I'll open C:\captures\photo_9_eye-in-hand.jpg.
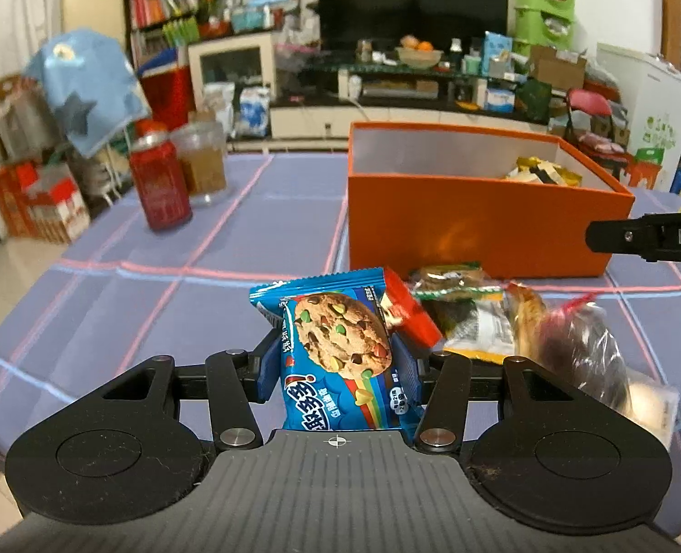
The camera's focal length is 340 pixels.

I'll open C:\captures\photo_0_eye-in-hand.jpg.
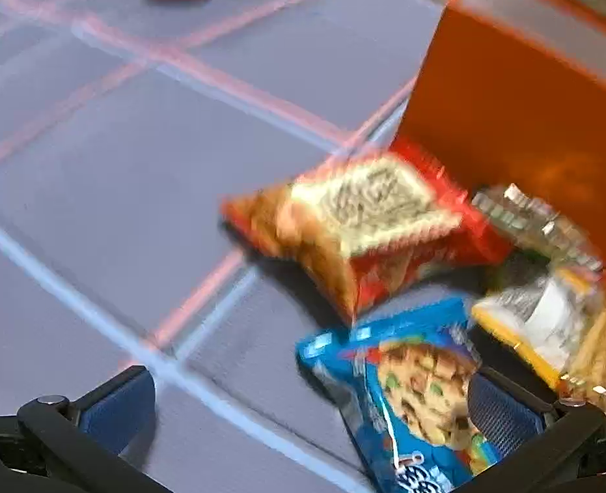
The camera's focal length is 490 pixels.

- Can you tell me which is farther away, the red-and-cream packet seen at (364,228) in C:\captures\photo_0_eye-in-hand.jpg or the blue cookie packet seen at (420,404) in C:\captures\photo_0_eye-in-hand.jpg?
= red-and-cream packet
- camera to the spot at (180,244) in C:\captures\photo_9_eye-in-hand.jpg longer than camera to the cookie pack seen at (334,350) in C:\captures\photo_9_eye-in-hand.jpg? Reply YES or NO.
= YES
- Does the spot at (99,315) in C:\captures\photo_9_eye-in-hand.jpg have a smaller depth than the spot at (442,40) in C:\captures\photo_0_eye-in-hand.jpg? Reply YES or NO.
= NO
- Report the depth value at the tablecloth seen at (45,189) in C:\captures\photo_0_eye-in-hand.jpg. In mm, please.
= 217
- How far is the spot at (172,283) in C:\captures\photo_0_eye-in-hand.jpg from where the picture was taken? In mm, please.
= 198
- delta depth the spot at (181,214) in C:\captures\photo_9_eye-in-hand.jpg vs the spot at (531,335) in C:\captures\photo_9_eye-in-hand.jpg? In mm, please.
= 181
